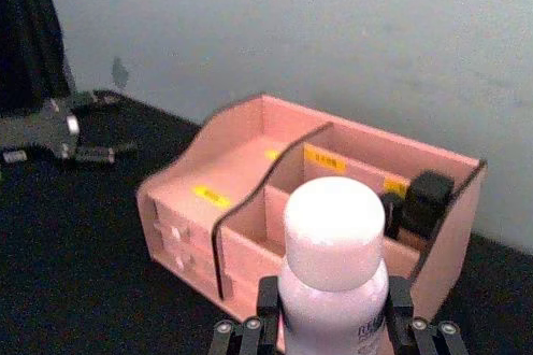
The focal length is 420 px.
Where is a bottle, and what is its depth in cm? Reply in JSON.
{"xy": [333, 274], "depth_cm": 13.3}
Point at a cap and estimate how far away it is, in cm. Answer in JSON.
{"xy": [333, 213], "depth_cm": 13.2}
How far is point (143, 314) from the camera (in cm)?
39.2
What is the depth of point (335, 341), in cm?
14.4
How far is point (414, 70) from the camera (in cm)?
48.8
